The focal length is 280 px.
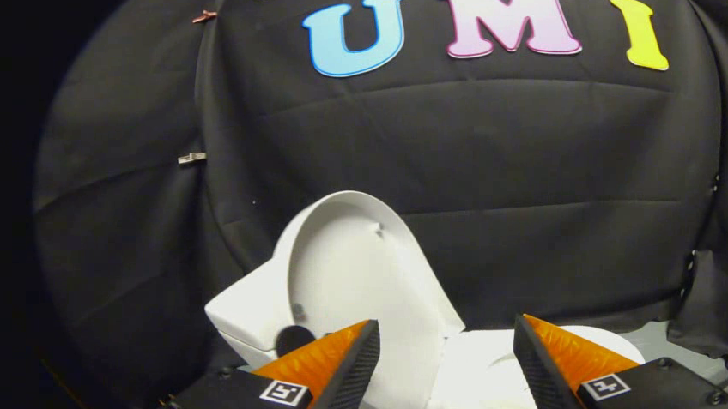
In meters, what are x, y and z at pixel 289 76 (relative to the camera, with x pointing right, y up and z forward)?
(-0.249, 0.428, 0.747)

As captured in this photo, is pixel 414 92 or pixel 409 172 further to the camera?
pixel 409 172

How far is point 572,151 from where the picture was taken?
550mm

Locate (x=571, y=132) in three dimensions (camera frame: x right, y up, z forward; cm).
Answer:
(49.6, 21.7, 53.6)

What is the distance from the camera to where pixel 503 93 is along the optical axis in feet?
1.87

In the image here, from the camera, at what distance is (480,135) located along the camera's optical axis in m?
0.63

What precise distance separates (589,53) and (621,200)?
482 millimetres

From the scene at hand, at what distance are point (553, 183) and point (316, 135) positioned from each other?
66.0cm

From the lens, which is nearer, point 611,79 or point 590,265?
point 611,79

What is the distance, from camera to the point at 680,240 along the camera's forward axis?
0.46m

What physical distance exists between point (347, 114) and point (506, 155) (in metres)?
0.43

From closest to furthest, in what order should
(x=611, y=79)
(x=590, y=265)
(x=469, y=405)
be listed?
(x=469, y=405) → (x=611, y=79) → (x=590, y=265)

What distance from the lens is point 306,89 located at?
2.431 ft

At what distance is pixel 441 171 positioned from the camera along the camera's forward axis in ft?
2.26

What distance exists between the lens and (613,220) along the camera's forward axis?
553 mm

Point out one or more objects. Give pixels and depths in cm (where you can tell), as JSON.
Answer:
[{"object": "clip", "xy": [191, 159]}, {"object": "small square marker", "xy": [284, 392], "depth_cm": 7.3}, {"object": "white seat", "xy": [481, 394], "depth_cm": 35.7}, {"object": "white tank", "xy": [240, 317]}]

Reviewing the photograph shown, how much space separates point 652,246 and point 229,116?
1.47 meters

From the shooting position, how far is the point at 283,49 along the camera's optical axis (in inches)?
28.55
